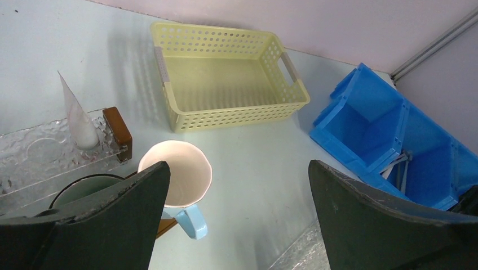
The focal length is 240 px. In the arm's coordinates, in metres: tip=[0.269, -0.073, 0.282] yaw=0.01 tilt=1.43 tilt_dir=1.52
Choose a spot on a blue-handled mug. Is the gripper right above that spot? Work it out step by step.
Blue-handled mug: pixel (176, 171)
Where the gripper would land: (191, 218)
Gap right in the image ≈ -0.023 m
Gap up in the image ≈ 0.055 m
Image right, in the arm's axes = (cos(yaw), sin(yaw)) = (cos(0.01), sin(0.01)) = (1.000, 0.010)
Image up, in the arm's axes = (-sin(yaw), cos(yaw)) = (-0.010, 1.000)
Move = gap right * image right + gap up * image up = -0.023 * (1.000, 0.010) + 0.055 * (-0.010, 1.000) = (-0.024, 0.055) m
Goal = tip + move = (0.269, -0.073) + (-0.024, 0.055) = (0.245, -0.018) m
Distance to move = sqrt((-0.024)^2 + 0.055^2) = 0.060 m
Lined up (within 0.02 m)? 0.060 >= 0.02, so no
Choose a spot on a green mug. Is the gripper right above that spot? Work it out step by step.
Green mug: pixel (85, 188)
Where the gripper would land: (191, 218)
Gap right in the image ≈ -0.118 m
Gap up in the image ≈ 0.028 m
Image right, in the arm's axes = (cos(yaw), sin(yaw)) = (cos(0.01), sin(0.01)) = (1.000, 0.010)
Image up, in the arm's axes = (-sin(yaw), cos(yaw)) = (-0.010, 1.000)
Move = gap right * image right + gap up * image up = -0.118 * (1.000, 0.010) + 0.028 * (-0.010, 1.000) = (-0.118, 0.027) m
Goal = tip + move = (0.269, -0.073) + (-0.118, 0.027) = (0.151, -0.046) m
Distance to move = sqrt((-0.118)^2 + 0.027^2) = 0.121 m
Lined up (within 0.02 m)? 0.121 >= 0.02, so no
